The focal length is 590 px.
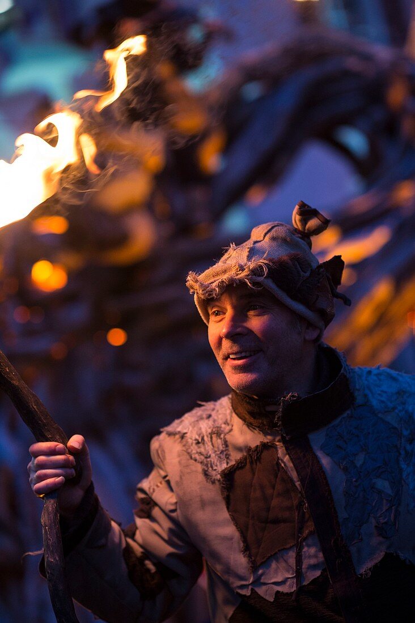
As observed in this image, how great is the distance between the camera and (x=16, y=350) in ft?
10.9

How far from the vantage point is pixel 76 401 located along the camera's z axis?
11.5 ft

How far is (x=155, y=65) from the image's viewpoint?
3.04m

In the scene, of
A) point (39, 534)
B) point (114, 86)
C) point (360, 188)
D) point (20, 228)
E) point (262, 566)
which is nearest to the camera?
point (262, 566)

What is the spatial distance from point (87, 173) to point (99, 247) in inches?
69.7

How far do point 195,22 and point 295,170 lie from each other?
2.67 meters

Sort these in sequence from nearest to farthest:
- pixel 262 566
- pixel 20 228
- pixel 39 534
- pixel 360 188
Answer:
pixel 262 566, pixel 39 534, pixel 20 228, pixel 360 188

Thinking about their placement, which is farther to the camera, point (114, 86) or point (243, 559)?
point (114, 86)

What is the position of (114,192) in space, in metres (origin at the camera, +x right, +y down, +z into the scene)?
(-0.64, -0.82, 4.05)

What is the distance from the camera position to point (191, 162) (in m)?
4.18

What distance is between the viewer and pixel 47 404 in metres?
3.37

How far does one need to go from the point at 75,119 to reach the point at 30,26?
10.4 feet

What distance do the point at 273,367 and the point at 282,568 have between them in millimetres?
450

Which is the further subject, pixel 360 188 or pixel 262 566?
pixel 360 188

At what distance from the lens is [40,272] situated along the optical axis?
375 centimetres

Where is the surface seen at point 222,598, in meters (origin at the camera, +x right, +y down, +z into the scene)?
(0.04, 0.69, 1.43)

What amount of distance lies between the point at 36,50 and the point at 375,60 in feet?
8.62

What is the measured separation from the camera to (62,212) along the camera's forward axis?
3678 mm

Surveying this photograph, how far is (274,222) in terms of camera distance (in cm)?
150

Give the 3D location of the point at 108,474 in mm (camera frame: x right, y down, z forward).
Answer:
(-539, 882, 3203)

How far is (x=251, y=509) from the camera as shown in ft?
4.53

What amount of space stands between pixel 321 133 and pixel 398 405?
4065 millimetres
